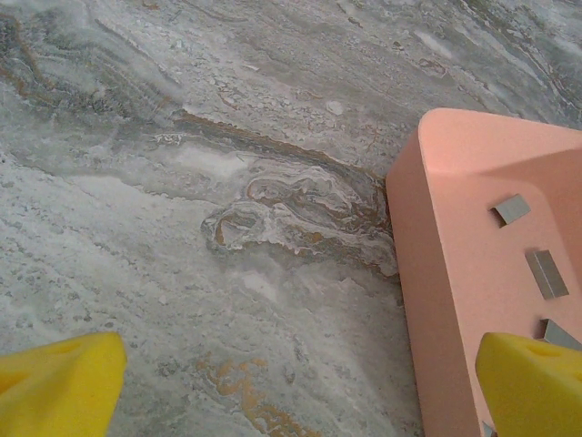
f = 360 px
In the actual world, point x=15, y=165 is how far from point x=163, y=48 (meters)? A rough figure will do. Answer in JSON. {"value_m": 0.10}
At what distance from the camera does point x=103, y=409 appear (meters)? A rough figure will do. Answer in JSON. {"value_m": 0.08}
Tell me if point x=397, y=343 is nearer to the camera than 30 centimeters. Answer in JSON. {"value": true}
